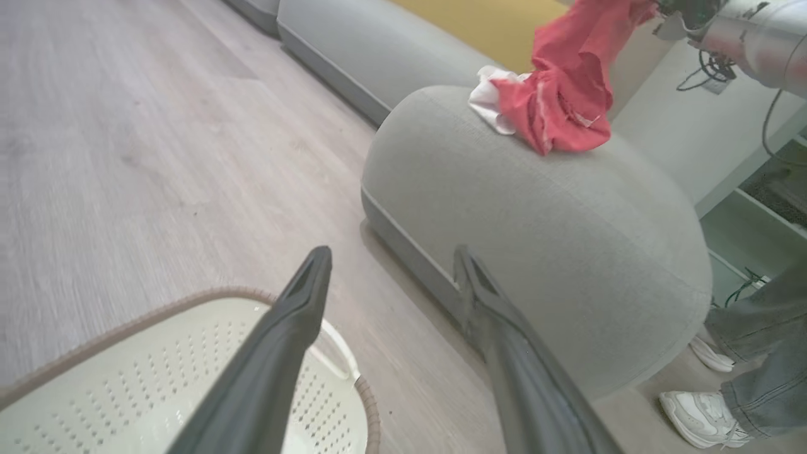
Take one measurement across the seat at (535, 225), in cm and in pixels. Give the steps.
Actual size ~ 56.1 cm
Opposite edges: (378, 130), (700, 326)
Size in pixels = sqrt((700 - 378)**2 + (326 - 130)**2) = 377 px
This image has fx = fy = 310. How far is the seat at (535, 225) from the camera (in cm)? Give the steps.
Depth = focal length * actual size / size in pixels = 310 * 56.1 / 377 = 46.1 cm
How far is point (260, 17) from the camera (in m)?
1.578
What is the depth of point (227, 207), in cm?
62.1
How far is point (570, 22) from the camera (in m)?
0.434
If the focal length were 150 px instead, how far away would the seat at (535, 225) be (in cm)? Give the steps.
Depth = focal length * actual size / size in pixels = 150 * 56.1 / 377 = 22.3 cm
